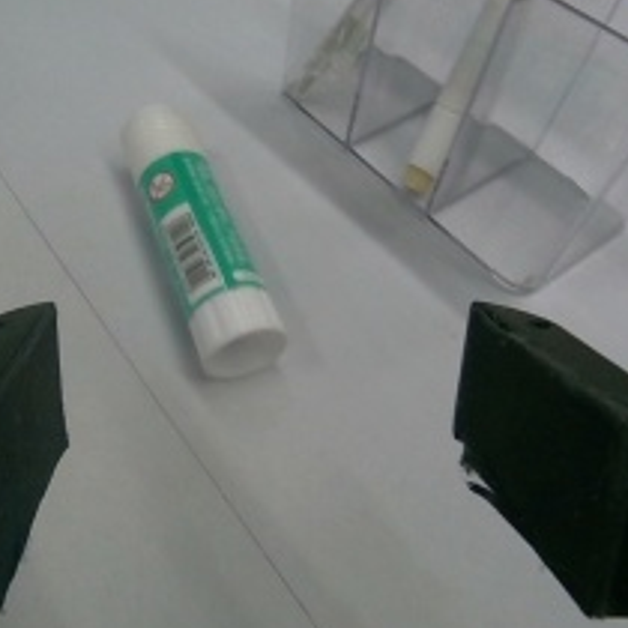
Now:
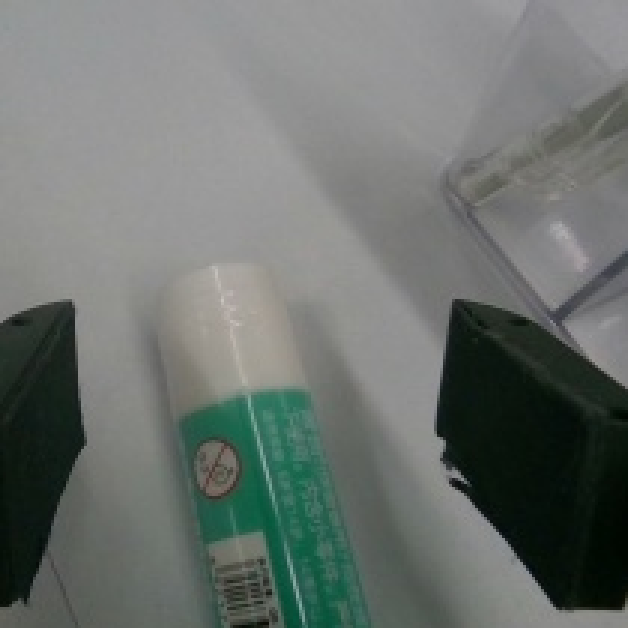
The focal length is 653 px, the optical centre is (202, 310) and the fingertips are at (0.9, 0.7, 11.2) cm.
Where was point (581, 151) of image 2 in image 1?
[338, 47]
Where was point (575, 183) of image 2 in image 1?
[340, 67]
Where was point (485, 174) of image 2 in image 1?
[301, 80]
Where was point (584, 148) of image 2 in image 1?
[339, 45]
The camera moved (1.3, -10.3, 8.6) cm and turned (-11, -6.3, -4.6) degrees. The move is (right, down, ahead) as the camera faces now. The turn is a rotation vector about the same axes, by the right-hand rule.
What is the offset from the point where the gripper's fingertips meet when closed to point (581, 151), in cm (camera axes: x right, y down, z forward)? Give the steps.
In image 1: (338, 47)
Lens distortion: small
Without the rotation = (338, 47) rotated by (11, 6.3, 4.6) degrees = (463, -108)
Shift in y = -108 - 151 = -259 px
Pixels from centre = -108 - 310 = -418 px
Depth = (focal length × move down - pixels from centre × move ahead) / shift = (653 × (-10.3) - (-418) × 8.6) / (-259) = (-6725.9 - (-3594.8)) / (-259) = -3131.1 / (-259) = 12.1 cm
Right of the camera = (x - centre x) × depth / focal length = (581 - 202) × 12.1 / 653 = 7.0 cm
Down from the camera = (y - centre y) × depth / focal length = (151 - 310) × 12.1 / 653 = -2.9 cm
Offset = (right, down, depth) - fingertips = (7.0, -2.9, 12.1) - (0.9, 0.7, 11.2) = (6.1, -3.6, 0.9) cm
Would closing now pinch that exact spot? no
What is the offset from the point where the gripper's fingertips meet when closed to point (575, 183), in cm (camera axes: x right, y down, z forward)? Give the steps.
In image 1: (340, 67)
Lens distortion: small
Without the rotation = (340, 67) rotated by (11, 6.3, 4.6) degrees = (462, -83)
Shift in y = -83 - 183 = -266 px
Pixels from centre = -83 - 310 = -393 px
Depth = (focal length × move down - pixels from centre × move ahead) / shift = (653 × (-10.3) - (-393) × 8.6) / (-266) = (-6725.9 - (-3379.8)) / (-266) = -3346.1 / (-266) = 12.6 cm
Right of the camera = (x - centre x) × depth / focal length = (575 - 202) × 12.6 / 653 = 7.2 cm
Down from the camera = (y - centre y) × depth / focal length = (183 - 310) × 12.6 / 653 = -2.5 cm
Offset = (right, down, depth) - fingertips = (7.2, -2.5, 12.6) - (0.9, 0.7, 11.2) = (6.3, -3.2, 1.4) cm
Would closing now pinch that exact spot? no
